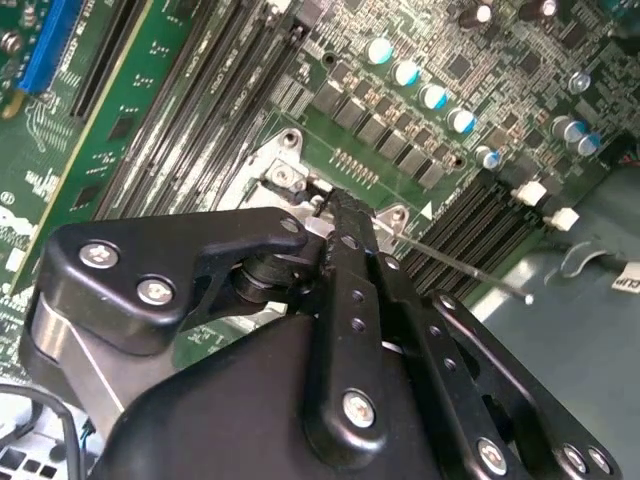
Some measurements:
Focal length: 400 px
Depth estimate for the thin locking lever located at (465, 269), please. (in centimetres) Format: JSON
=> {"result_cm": 18.4}
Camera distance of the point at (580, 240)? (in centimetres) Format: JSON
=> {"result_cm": 16.4}
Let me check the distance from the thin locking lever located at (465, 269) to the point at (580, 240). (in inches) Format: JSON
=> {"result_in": 1.9}
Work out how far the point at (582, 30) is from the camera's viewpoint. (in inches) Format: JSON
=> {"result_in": 5.6}
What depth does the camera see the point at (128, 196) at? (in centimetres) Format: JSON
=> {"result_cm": 16.0}
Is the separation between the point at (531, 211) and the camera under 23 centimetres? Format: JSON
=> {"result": true}
